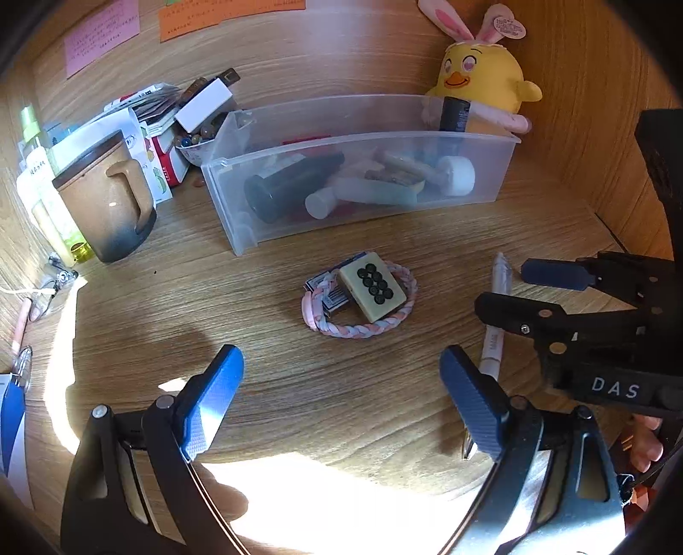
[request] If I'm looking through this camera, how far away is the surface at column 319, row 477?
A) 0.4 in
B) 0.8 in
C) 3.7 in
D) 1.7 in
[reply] C)
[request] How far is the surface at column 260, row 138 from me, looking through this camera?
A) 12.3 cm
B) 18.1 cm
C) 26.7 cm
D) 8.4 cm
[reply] C)
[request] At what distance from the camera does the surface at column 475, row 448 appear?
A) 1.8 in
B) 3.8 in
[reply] B)
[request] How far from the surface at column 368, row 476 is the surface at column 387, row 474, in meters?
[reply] 0.009 m
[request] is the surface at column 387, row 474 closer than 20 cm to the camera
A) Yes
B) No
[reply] A)
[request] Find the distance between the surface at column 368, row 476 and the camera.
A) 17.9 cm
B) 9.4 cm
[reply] B)
